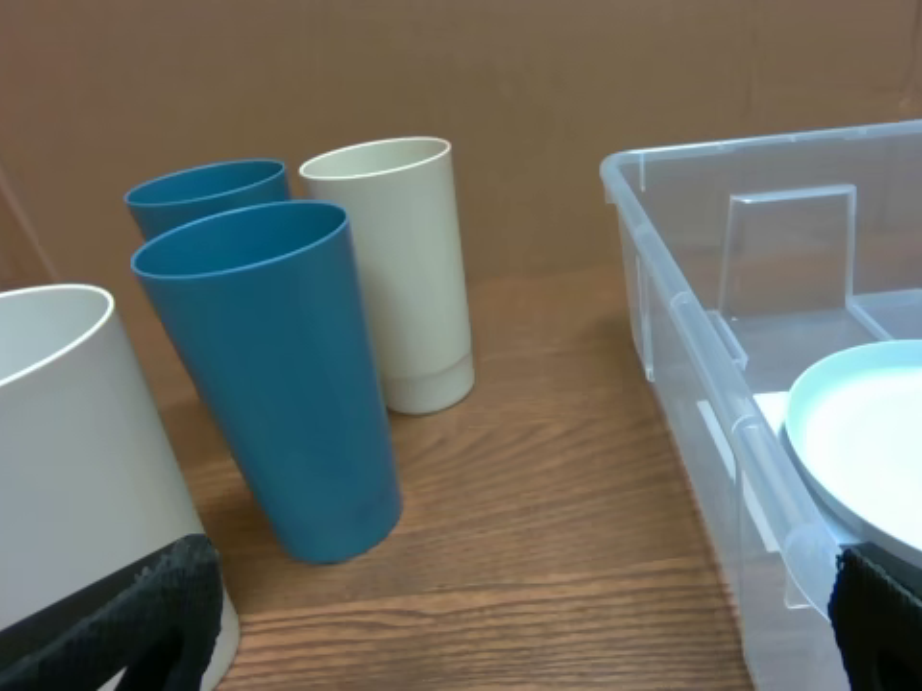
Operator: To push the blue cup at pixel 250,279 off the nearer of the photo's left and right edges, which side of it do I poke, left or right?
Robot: Right
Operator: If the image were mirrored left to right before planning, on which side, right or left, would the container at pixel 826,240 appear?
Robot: Left
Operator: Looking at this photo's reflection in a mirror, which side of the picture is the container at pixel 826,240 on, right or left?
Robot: Left
